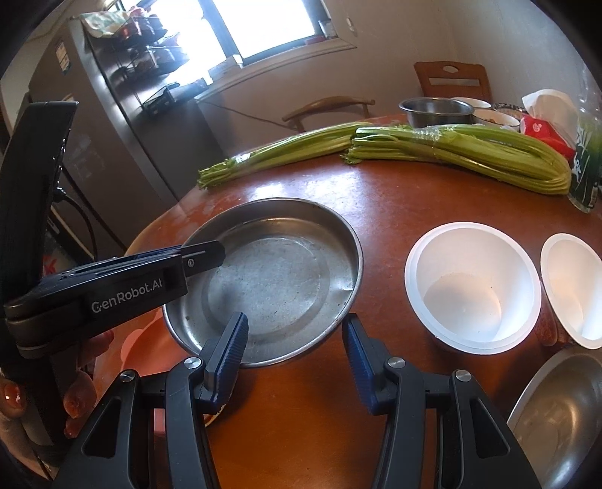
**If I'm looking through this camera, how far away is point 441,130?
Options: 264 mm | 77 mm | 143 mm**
264 mm

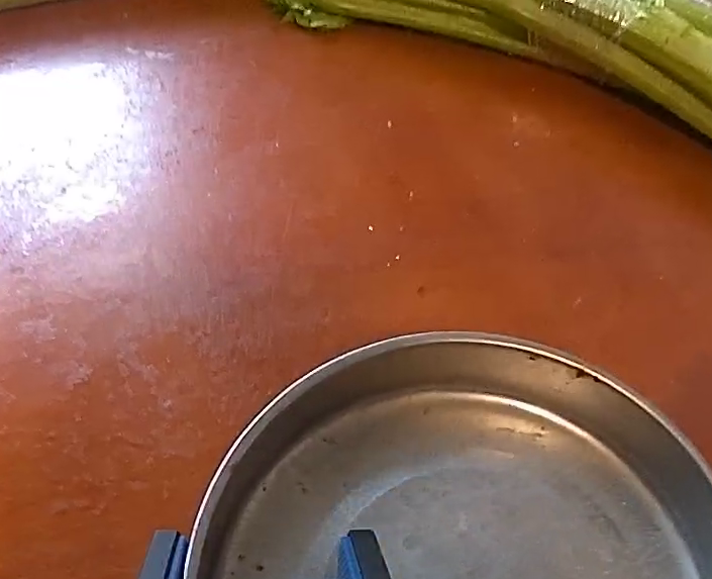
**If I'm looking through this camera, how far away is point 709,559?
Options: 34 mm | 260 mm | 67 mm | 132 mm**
132 mm

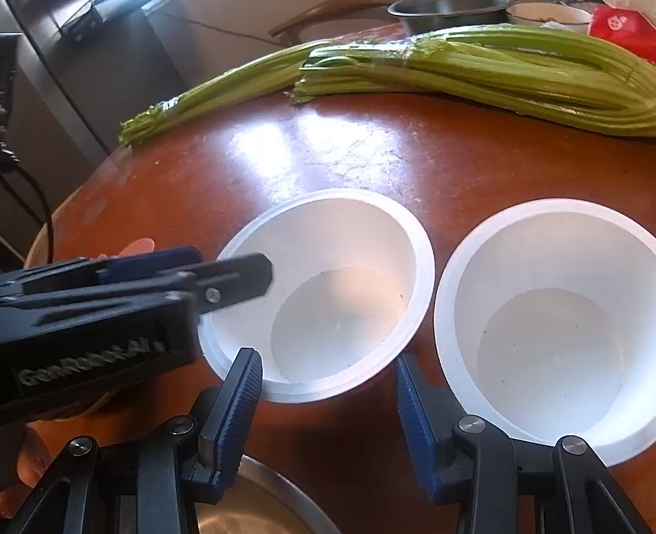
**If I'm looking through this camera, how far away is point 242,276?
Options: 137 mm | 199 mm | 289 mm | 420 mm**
137 mm

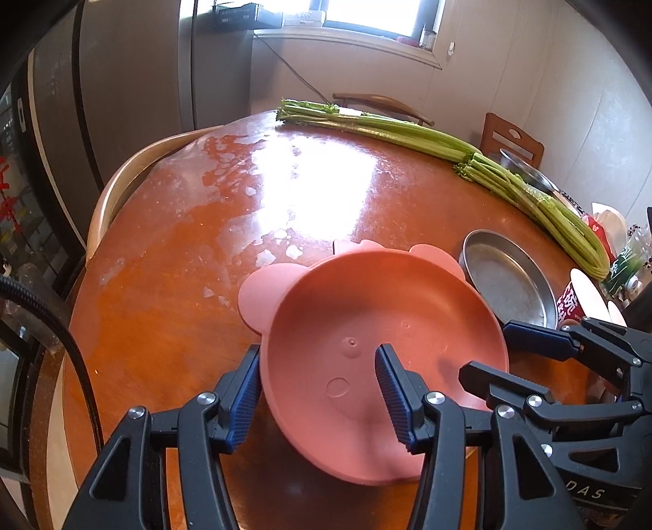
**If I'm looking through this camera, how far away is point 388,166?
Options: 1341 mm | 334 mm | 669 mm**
334 mm

